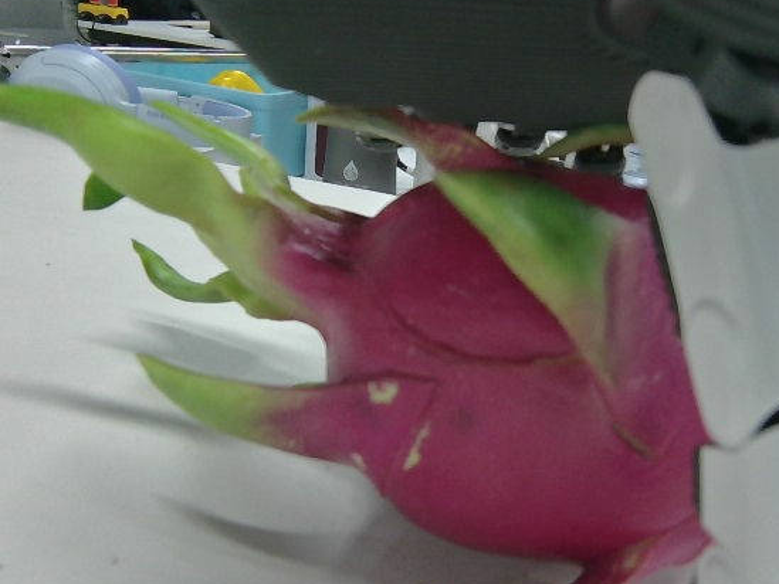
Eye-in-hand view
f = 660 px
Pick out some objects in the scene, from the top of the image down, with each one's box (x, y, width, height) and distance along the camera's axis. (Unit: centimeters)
- white headphones: [10, 44, 243, 103], 50.7 cm
- light blue plastic basket: [122, 61, 186, 115], 68.4 cm
- yellow plastic object: [210, 69, 53, 25], 81.4 cm

